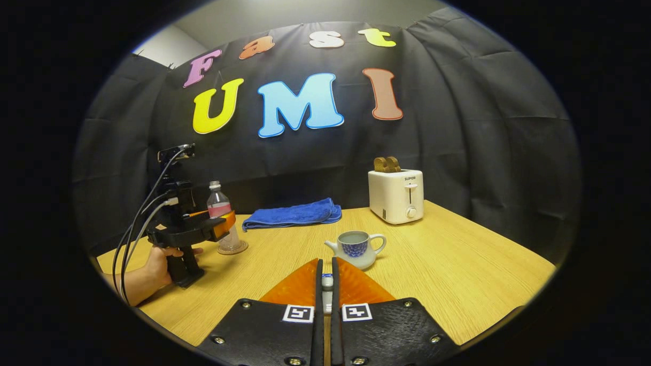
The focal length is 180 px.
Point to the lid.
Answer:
[327, 282]

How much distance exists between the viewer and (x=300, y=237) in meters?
0.45

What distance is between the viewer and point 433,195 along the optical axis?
64.0cm

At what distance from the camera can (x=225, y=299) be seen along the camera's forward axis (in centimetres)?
17.7

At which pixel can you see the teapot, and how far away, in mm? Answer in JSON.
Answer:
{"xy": [356, 249], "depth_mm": 263}

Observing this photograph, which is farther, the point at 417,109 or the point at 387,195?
the point at 417,109

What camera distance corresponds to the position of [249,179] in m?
0.67

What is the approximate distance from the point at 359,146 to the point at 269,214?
1.498 ft

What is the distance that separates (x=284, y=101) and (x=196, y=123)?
0.47 meters

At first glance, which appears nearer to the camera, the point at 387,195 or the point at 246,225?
the point at 387,195

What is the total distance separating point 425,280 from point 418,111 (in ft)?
2.47

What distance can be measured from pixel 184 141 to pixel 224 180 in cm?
36.1

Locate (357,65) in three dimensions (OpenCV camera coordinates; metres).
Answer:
(0.149, -0.626, 0.612)

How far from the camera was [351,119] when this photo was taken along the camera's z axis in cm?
63.5

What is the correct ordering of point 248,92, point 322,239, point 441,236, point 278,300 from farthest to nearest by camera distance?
point 248,92
point 322,239
point 441,236
point 278,300

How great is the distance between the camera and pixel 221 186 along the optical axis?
67.6cm

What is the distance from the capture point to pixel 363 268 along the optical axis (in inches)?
10.25

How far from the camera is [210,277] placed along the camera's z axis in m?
0.24

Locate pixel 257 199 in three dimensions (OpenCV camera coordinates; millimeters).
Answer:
(-292, 80, 688)
